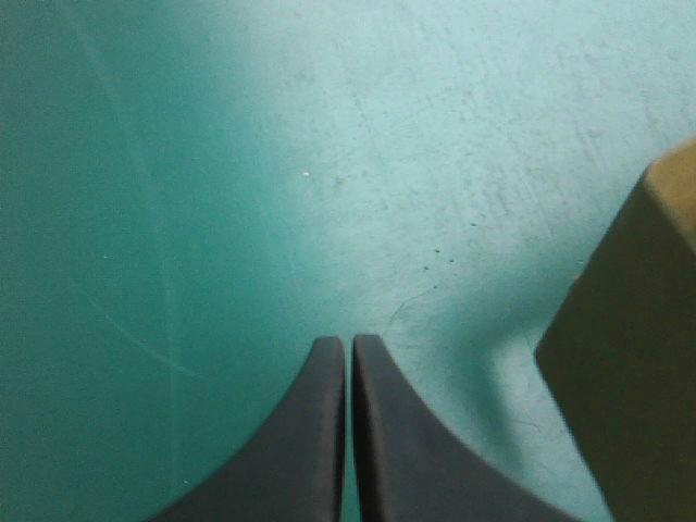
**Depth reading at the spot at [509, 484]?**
Around 66 mm

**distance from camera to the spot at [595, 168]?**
Around 355 mm

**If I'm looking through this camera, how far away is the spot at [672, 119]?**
Around 363 mm

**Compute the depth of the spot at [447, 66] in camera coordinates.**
Around 372 mm

